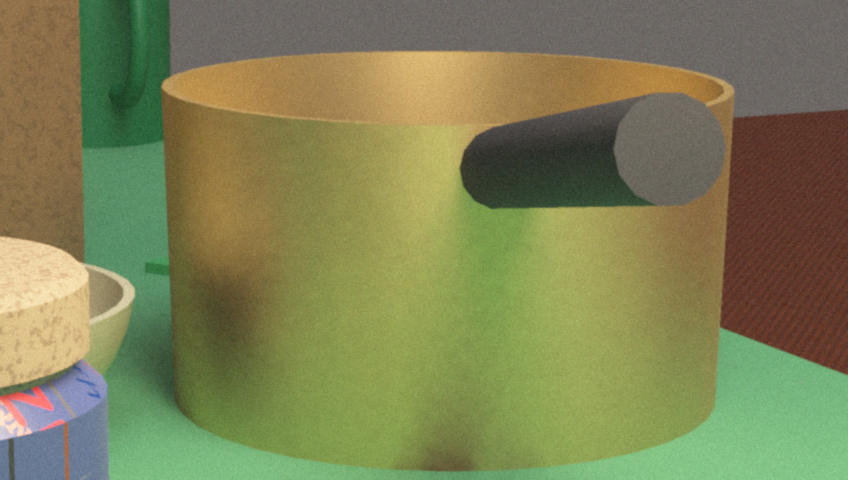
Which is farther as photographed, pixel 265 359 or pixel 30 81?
pixel 30 81

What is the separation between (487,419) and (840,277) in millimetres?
3823

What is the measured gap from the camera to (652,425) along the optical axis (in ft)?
2.072

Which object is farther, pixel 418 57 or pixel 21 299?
pixel 418 57

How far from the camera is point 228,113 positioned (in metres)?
0.614

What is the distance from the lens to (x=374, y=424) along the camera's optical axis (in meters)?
0.609

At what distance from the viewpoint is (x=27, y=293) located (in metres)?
0.330

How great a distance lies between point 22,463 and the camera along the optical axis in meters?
0.328

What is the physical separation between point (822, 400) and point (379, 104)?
0.587 feet

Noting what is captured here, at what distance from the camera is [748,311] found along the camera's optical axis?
13.316ft

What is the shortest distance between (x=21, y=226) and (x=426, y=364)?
0.892 feet

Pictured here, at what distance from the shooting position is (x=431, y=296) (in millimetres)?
599

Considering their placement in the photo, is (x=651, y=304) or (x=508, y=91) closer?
(x=651, y=304)

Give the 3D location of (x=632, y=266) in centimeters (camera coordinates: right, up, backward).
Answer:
(5.7, -0.7, -61.4)

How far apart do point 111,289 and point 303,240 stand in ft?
0.226

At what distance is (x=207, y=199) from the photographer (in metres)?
0.627

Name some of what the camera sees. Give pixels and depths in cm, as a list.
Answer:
- pot (428, 263): 59.7 cm

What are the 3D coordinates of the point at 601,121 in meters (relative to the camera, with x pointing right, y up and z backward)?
(0.035, 0.023, -0.442)
